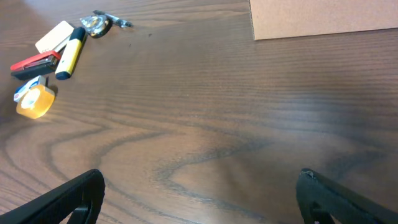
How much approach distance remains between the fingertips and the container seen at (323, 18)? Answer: About 6.0 inches.
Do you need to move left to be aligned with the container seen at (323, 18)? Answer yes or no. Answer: No.
